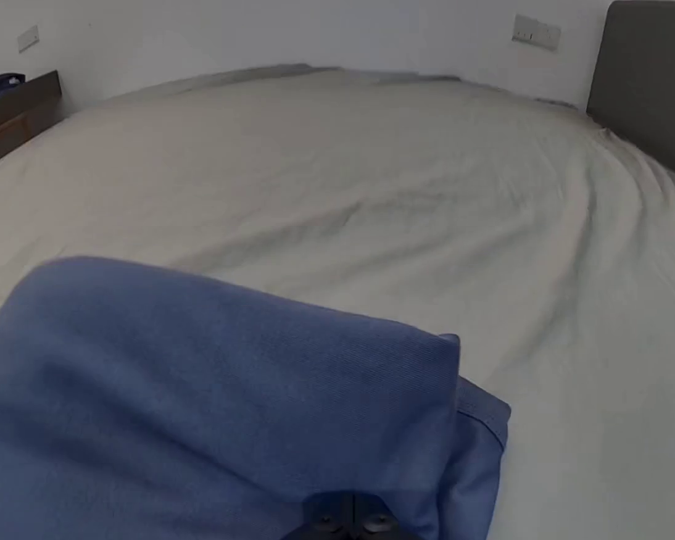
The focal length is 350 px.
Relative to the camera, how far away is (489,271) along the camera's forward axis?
20.8cm

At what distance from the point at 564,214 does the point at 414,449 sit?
0.291 metres

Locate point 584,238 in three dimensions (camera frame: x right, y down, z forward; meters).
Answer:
(0.208, -0.037, 0.251)

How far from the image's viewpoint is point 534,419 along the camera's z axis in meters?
0.127

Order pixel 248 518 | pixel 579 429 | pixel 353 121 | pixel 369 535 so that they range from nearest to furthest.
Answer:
pixel 369 535 < pixel 248 518 < pixel 579 429 < pixel 353 121

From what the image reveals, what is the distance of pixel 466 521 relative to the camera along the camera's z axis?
0.282ft

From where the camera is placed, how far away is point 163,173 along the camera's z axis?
35.1cm

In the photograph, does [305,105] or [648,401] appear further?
[305,105]

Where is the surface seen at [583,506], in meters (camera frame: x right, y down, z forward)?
(0.099, 0.089, 0.093)

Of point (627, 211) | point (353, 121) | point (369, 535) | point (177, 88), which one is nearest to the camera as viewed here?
point (369, 535)

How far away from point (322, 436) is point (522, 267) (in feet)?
0.598

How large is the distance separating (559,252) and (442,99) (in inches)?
23.79

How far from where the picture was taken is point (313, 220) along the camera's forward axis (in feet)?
0.829

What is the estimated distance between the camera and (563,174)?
37.6 cm

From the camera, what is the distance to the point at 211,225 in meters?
0.253

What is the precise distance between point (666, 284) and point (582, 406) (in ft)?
0.622

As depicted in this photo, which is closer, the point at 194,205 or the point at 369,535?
the point at 369,535

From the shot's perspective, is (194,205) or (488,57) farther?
(488,57)

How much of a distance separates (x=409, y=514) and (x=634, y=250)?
315 millimetres

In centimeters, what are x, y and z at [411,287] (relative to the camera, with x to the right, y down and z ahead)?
(4.2, 0.9, 19.5)

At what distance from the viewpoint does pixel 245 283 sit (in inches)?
7.80

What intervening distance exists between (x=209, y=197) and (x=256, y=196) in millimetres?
43

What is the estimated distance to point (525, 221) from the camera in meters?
0.264
